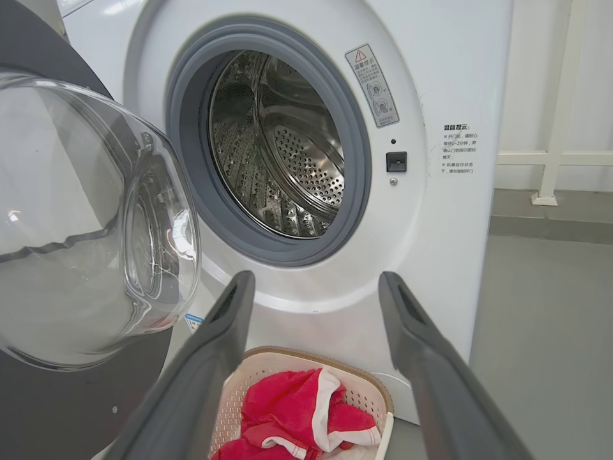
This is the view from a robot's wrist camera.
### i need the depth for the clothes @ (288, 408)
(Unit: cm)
50.4 centimetres

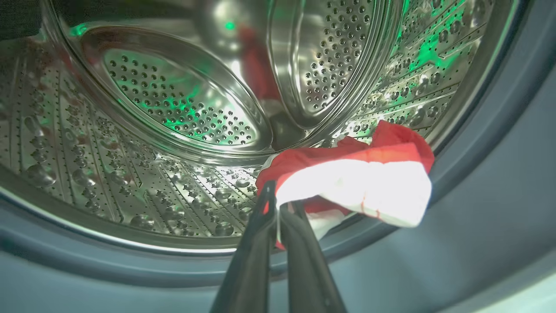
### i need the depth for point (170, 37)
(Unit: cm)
34.0 centimetres

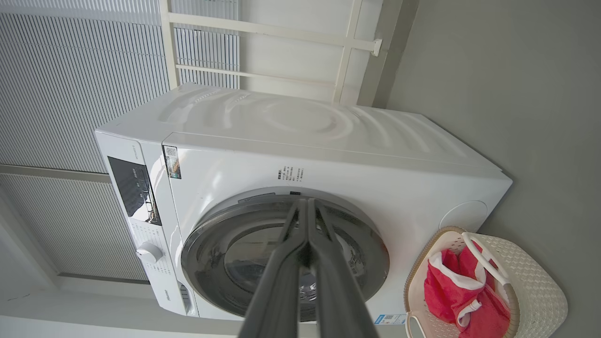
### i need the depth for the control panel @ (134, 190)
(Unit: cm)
47.8 centimetres

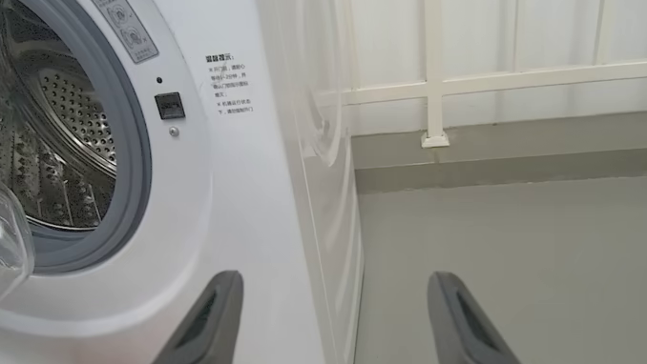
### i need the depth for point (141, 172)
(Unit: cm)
46.0 centimetres

